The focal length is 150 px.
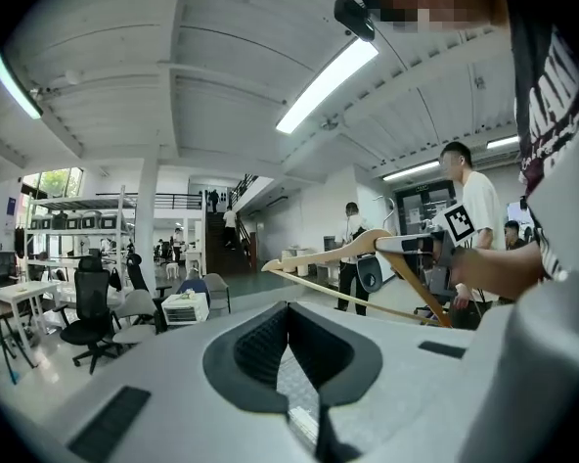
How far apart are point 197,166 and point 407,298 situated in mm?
4633

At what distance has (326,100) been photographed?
4.550 ft

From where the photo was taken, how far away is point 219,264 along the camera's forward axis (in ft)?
13.362

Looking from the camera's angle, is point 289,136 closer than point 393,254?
No

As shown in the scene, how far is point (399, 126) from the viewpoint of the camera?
1.690m

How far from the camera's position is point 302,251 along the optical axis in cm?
373.3

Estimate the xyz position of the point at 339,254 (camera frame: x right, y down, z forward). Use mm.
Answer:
(104, 49, 296)

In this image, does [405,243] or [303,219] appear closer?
[405,243]

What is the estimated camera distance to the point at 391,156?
255.3 centimetres

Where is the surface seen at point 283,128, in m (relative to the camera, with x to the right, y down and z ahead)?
(-0.063, -1.117, 1.414)

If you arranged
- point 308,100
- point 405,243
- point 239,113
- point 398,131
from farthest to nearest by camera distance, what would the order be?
point 398,131 > point 239,113 > point 308,100 > point 405,243

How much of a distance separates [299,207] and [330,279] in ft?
7.283

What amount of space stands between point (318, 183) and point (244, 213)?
290.1 cm

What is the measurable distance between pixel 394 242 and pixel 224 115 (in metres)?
2.226

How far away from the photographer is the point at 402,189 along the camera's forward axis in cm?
413.4

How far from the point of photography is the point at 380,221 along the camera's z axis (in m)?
3.381

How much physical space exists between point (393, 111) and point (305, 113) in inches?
53.26

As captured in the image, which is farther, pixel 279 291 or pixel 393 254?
pixel 279 291

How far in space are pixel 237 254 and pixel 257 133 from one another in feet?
11.485

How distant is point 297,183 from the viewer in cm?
406.2

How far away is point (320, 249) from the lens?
3.723 metres

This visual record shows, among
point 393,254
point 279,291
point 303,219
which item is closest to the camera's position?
point 393,254

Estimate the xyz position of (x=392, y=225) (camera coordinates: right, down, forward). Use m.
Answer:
(3.107, -0.178, 3.958)
